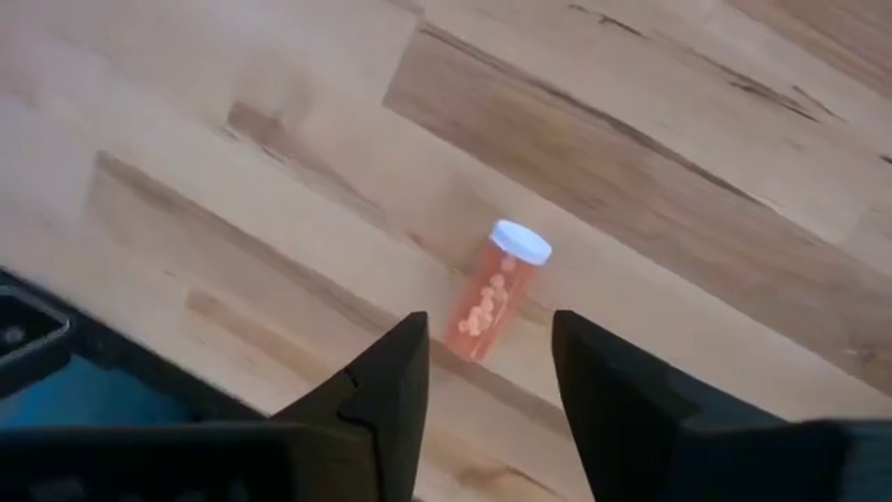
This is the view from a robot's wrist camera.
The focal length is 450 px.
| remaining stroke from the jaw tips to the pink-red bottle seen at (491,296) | 0.10 m |
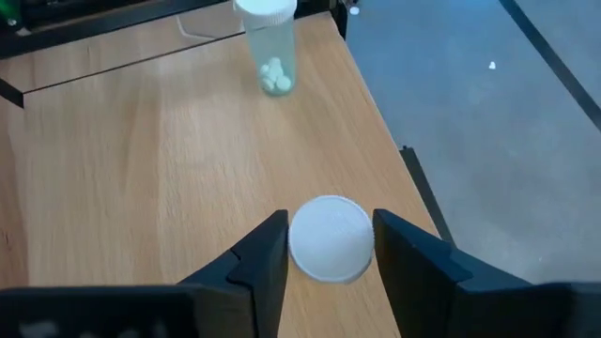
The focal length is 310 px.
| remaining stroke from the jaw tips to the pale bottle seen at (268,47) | 0.06 m |
